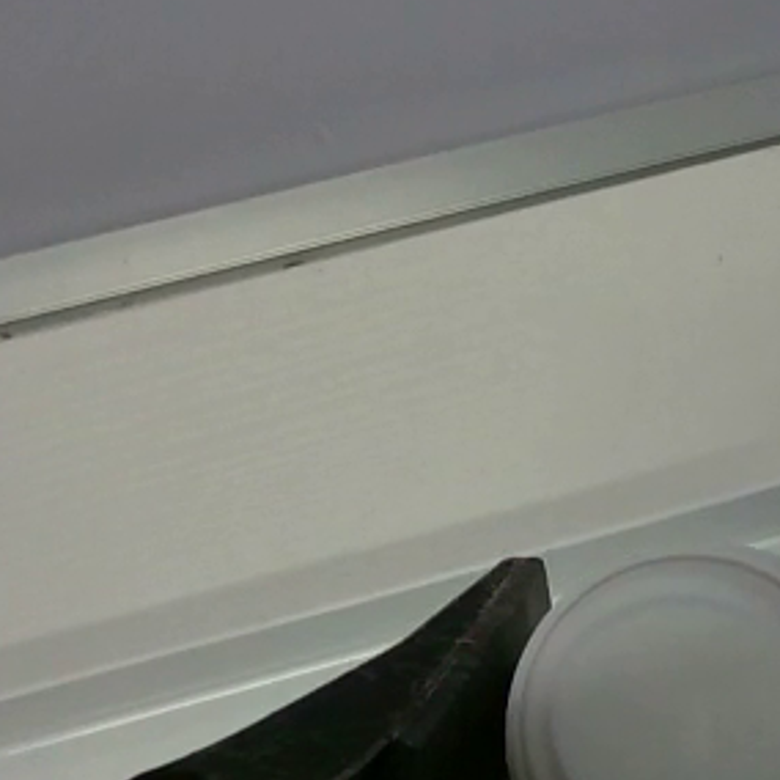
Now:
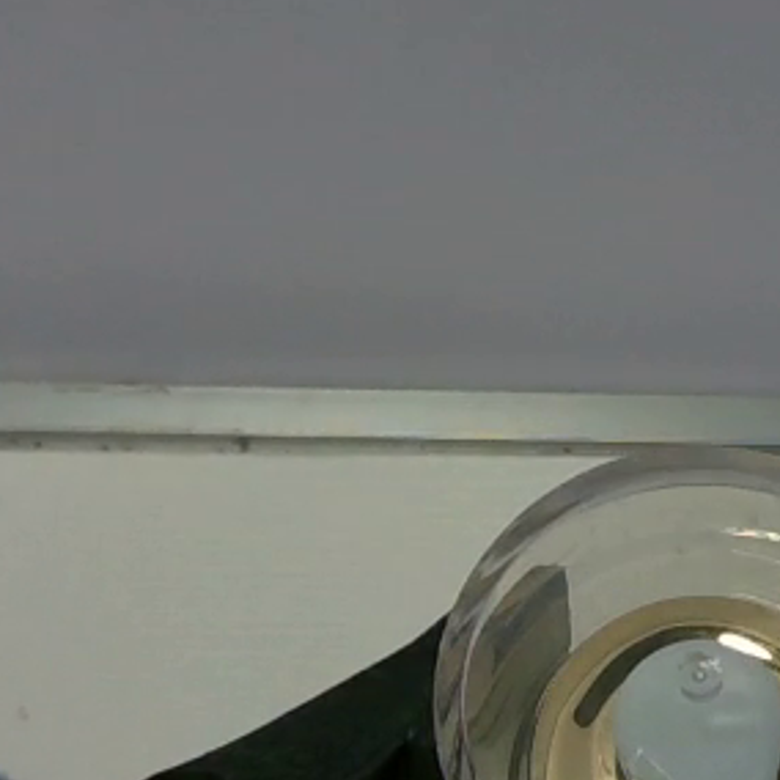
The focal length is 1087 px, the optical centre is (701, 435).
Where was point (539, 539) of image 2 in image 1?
moved
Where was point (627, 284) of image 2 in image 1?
out of view
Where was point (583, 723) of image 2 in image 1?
moved
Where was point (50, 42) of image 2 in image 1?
out of view
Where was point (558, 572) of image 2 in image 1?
moved
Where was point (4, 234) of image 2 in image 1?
out of view
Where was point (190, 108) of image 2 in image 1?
out of view
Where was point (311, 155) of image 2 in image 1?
out of view
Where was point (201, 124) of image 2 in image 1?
out of view
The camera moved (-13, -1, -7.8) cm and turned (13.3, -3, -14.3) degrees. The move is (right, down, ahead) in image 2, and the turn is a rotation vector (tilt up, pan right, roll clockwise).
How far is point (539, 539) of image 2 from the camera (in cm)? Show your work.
Match in image 1: it moved, so can't triangulate
Depth ≈ 10.2 cm
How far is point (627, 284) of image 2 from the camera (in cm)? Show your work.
Match in image 1: out of view, so can't triangulate
Depth ≈ 35.6 cm
